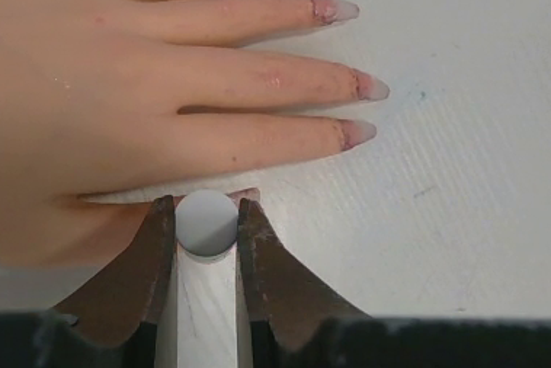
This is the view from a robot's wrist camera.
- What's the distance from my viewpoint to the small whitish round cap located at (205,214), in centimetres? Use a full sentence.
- Along the camera's viewing axis, the small whitish round cap located at (205,214) is 12.9 centimetres out.
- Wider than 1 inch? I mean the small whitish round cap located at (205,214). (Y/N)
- N.
